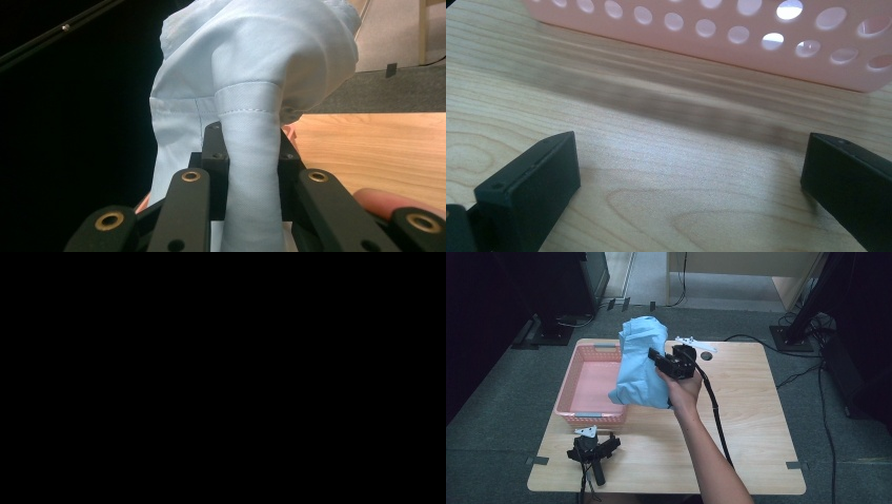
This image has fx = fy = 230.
the surface at x=423, y=171–the surface at x=412, y=43 distance ... 1657 mm
lens-to-shirt at x=251, y=157 distance ... 75 mm
less depth (the surface at x=182, y=231 vs the surface at x=429, y=140) ... the surface at x=182, y=231
farther item, the surface at x=368, y=56 vs the surface at x=423, y=171 ... the surface at x=368, y=56
the surface at x=311, y=14 observed depth ... 83 mm
the surface at x=412, y=43 depth ... 1488 mm
camera depth of the surface at x=94, y=85 ... 835 mm
